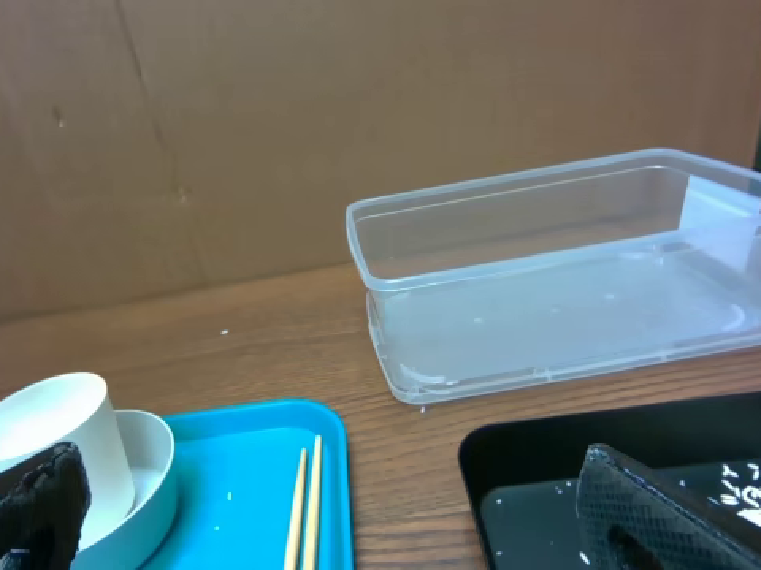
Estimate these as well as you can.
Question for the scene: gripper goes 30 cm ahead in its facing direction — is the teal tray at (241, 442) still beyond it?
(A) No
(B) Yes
(A)
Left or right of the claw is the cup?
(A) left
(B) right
(A)
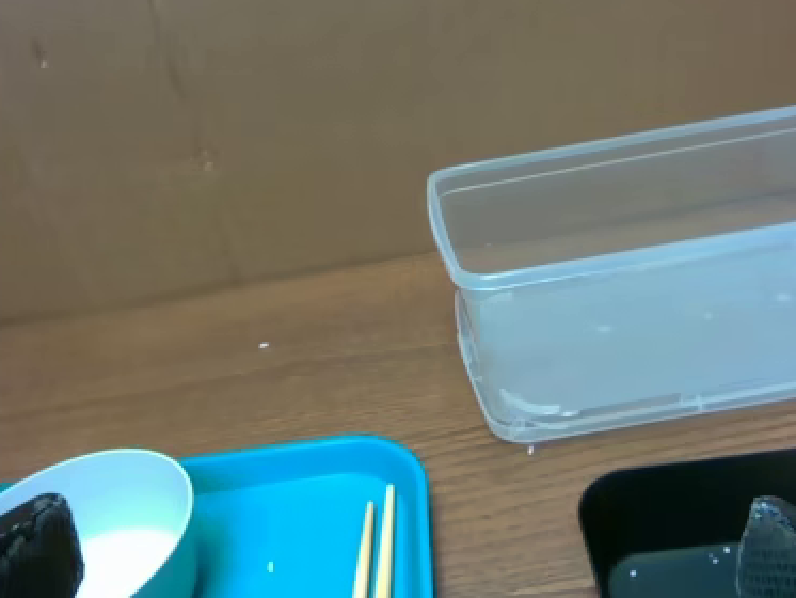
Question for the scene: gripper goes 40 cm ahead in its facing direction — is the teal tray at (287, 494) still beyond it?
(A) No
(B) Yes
(A)
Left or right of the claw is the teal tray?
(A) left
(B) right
(A)
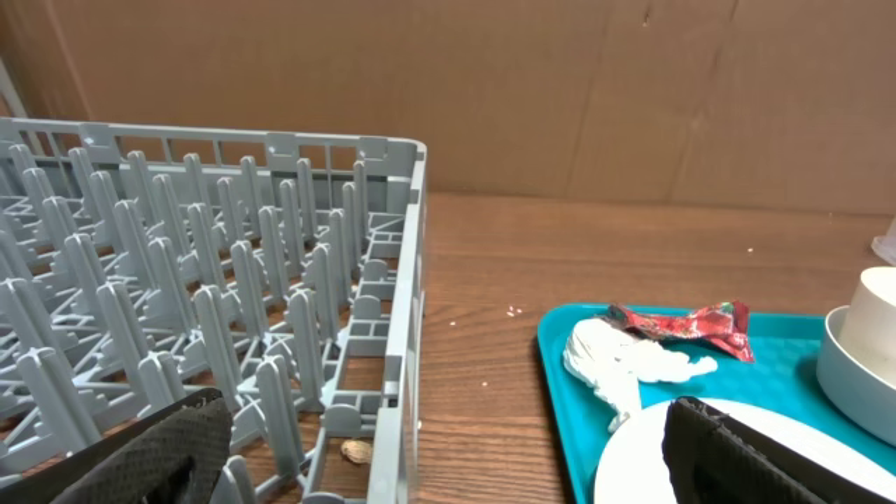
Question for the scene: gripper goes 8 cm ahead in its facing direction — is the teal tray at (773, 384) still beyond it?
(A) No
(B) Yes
(B)
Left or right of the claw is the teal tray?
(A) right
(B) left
(A)
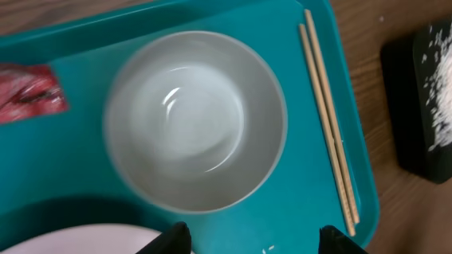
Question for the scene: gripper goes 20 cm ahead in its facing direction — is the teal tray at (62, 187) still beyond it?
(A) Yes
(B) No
(B)
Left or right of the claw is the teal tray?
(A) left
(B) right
(A)
